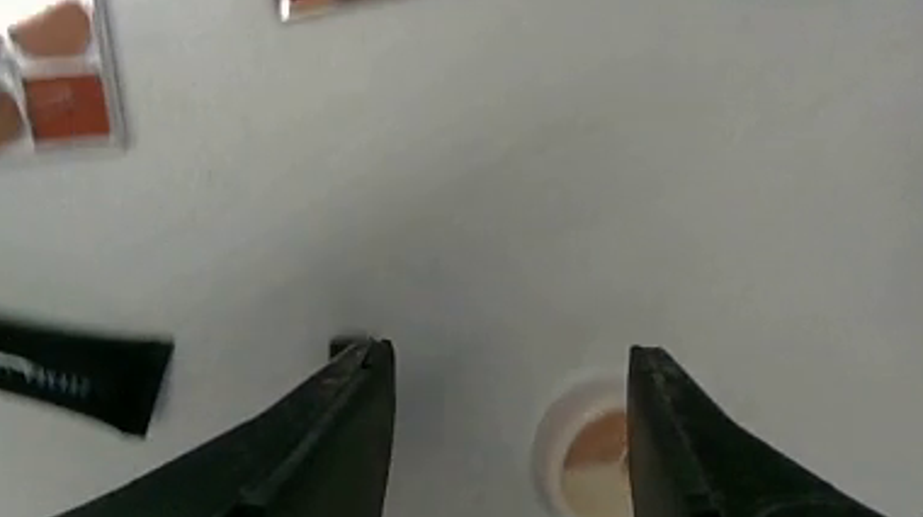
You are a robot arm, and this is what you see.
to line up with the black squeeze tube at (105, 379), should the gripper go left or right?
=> Left.
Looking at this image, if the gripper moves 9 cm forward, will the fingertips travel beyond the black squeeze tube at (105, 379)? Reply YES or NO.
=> YES.
